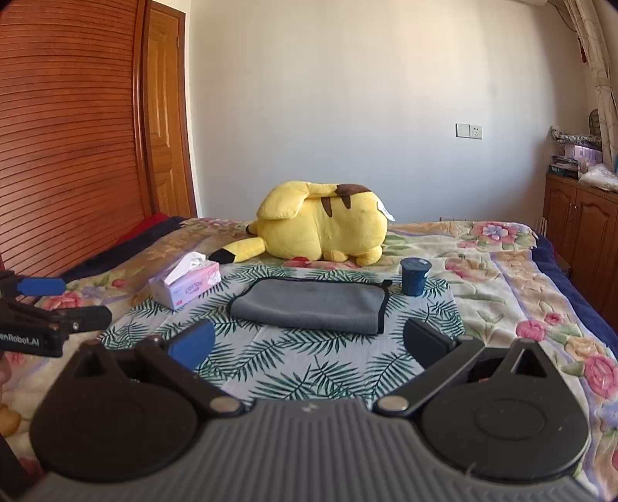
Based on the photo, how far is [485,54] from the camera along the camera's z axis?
1140 millimetres

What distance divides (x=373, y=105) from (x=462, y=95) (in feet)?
1.786

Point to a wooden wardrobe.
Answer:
[70,135]

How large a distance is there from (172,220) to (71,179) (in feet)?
1.550

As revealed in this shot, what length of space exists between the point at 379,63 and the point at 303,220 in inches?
49.20

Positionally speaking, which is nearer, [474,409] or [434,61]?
[474,409]

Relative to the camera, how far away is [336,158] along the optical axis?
5.437 feet

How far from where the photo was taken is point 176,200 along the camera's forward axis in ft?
5.890

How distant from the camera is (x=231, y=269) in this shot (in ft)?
2.327

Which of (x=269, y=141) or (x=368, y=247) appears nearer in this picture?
(x=368, y=247)

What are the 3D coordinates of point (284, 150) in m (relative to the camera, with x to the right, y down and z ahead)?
(-0.164, -0.649, 1.721)

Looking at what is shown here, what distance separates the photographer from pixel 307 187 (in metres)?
0.785

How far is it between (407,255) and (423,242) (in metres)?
0.115

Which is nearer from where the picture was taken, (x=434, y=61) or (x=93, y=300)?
(x=93, y=300)

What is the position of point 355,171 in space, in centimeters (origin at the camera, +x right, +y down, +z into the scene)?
(27.0, -49.3, 165.7)

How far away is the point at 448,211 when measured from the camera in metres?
1.582

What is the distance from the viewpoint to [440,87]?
1.321m

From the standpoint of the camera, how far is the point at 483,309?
519 mm
